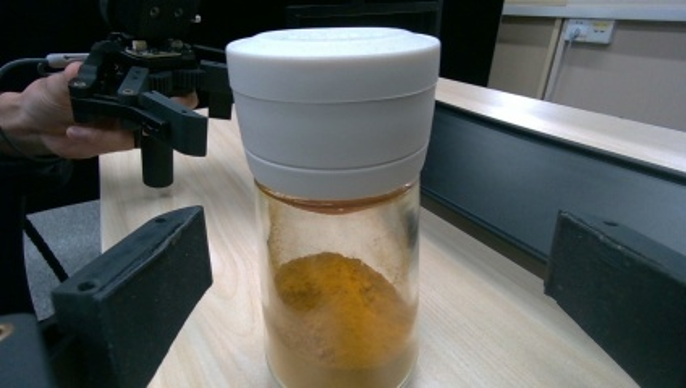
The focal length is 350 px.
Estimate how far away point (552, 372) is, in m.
0.17
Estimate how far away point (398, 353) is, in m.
0.14
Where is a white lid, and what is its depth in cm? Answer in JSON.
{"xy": [332, 84], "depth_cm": 8.5}
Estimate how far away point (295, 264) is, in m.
0.12
